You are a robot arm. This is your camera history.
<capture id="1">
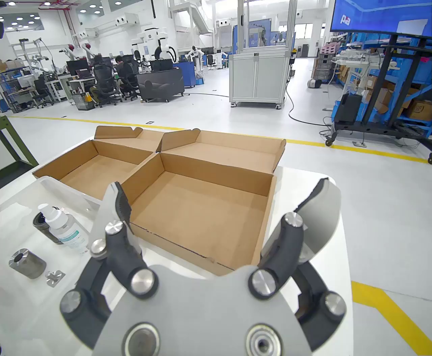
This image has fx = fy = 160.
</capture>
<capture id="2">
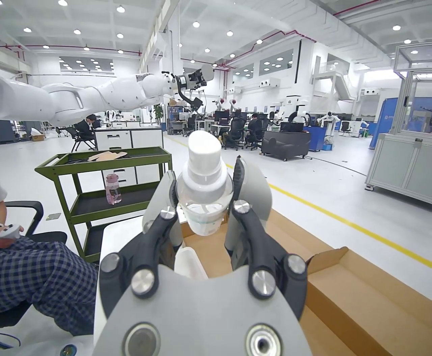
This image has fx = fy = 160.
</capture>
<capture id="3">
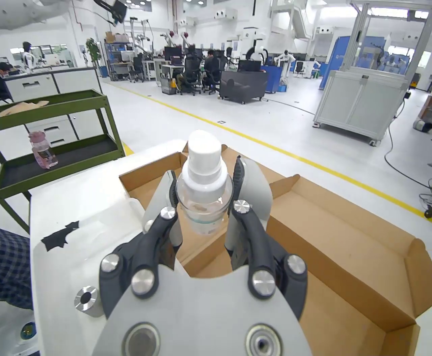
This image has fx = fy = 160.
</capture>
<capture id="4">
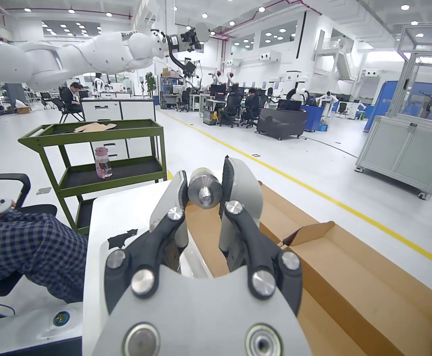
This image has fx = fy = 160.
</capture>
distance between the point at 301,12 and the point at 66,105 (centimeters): 693
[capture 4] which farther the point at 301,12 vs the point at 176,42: point at 301,12
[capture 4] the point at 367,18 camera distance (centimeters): 314
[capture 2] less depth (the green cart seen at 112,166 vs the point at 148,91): point at 148,91
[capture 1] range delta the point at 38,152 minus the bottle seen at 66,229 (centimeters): 188
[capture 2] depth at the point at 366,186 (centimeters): 218
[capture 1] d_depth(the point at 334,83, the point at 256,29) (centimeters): 154
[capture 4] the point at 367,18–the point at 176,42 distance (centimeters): 554
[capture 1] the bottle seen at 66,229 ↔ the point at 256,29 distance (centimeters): 283
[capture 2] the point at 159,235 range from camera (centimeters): 8
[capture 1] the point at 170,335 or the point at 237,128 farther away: point at 237,128
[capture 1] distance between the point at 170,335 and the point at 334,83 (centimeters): 510
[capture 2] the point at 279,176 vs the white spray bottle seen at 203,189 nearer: white spray bottle seen at 203,189
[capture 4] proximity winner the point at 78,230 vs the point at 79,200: point at 78,230
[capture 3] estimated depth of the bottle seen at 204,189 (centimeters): 9
